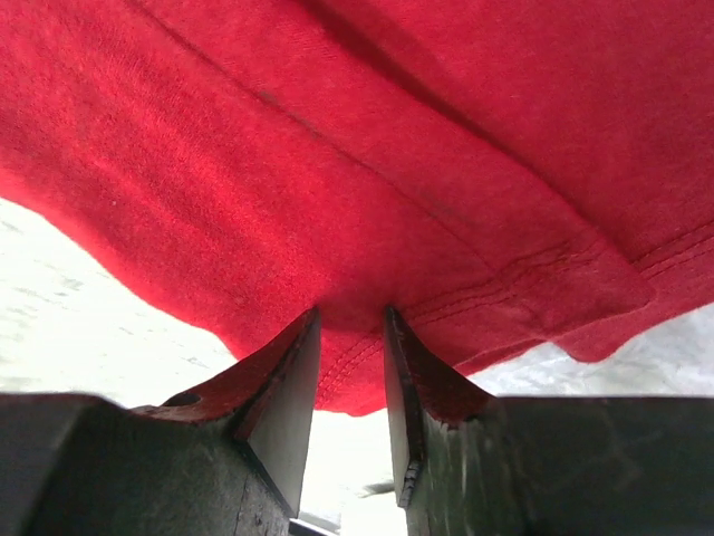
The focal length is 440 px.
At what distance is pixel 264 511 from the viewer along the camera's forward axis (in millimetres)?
76

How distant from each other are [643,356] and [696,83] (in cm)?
9.0

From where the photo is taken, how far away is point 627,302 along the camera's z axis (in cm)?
10.6

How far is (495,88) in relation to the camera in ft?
0.28

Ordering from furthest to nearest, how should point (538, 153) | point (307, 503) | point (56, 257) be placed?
point (307, 503)
point (56, 257)
point (538, 153)

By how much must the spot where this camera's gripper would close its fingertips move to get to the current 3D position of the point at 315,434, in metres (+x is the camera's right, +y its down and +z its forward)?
(-0.023, 0.075, 0.092)

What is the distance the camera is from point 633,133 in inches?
3.36

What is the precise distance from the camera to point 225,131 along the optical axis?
4.19 inches

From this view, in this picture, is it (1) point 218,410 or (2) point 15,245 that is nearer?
(1) point 218,410

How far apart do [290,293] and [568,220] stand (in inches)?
3.30

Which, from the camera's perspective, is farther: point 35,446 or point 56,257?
point 56,257

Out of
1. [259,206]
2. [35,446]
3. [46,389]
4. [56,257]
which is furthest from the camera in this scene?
[46,389]

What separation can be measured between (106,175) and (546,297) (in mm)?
127

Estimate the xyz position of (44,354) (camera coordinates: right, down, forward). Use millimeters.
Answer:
(-183, 50, 246)

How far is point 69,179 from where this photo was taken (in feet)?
0.42

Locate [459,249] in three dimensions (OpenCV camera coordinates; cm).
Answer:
(2.4, -0.4, 11.5)

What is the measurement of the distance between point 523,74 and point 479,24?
0.01 metres

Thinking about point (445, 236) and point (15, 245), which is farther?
point (15, 245)

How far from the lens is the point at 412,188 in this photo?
4.14 inches

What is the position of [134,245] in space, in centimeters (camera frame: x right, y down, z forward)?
(-7.3, -0.7, 13.8)

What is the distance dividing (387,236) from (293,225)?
2.6 centimetres

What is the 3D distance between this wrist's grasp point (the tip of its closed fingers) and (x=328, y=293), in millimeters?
17

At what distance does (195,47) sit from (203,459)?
84 millimetres

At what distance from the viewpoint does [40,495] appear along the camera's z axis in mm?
30

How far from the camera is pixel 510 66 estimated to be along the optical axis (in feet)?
0.27

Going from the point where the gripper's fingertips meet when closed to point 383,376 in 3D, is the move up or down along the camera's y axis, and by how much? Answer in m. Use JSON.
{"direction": "down", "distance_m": 0.023}

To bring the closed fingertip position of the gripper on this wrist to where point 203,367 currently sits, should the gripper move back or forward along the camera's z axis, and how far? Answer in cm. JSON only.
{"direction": "forward", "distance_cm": 6.2}
